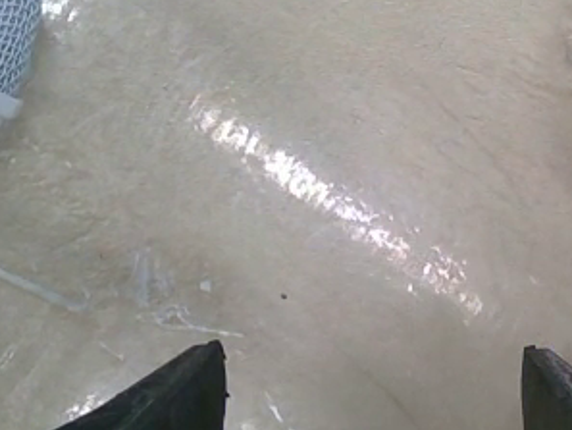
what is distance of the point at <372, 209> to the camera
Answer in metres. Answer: Roughly 0.252 m.
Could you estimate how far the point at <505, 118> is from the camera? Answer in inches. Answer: Approximately 10.3 in.
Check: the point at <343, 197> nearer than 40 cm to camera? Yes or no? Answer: yes
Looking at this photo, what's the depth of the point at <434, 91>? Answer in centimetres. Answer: I'd estimate 25.4 cm.
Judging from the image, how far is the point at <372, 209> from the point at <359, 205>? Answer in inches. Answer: I'd say 0.2 in.
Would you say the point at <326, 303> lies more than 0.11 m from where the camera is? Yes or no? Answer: yes
